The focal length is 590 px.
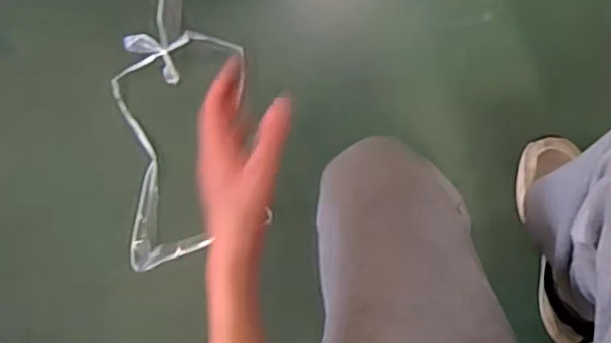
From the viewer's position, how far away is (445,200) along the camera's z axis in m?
0.596

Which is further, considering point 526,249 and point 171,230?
point 171,230

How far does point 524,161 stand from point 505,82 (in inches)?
4.98

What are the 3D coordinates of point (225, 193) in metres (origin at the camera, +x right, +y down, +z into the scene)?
(-0.059, 0.019, 0.478)

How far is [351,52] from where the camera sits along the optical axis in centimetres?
83.3

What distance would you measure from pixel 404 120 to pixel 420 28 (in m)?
0.128

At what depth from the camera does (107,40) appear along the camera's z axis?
1163 mm

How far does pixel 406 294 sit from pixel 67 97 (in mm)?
854

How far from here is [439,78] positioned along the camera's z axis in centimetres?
82.1

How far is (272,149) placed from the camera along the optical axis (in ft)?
1.559

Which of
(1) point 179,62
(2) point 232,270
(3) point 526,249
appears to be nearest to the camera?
(2) point 232,270

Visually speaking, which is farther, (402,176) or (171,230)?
(171,230)

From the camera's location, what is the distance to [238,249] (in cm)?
46.8

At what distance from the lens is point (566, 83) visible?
80.8cm

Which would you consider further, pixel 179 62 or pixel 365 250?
pixel 179 62

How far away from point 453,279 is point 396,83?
346 millimetres

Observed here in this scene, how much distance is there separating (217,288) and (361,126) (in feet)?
1.301

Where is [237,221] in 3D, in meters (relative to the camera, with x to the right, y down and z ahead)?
(-0.050, 0.040, 0.473)

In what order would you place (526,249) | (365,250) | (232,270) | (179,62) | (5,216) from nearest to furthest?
(232,270), (365,250), (526,249), (179,62), (5,216)

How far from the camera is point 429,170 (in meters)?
0.611

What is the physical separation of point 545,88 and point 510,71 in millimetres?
54

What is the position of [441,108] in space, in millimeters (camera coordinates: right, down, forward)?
(193, -88, 823)

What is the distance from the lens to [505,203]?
821 millimetres
